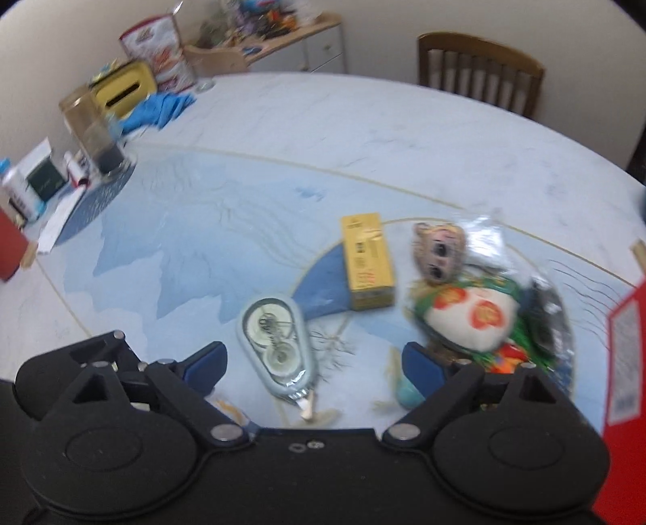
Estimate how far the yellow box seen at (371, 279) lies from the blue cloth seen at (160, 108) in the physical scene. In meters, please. 0.571 m
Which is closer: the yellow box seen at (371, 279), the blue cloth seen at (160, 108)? the yellow box
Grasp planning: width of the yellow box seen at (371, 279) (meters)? 0.032 m
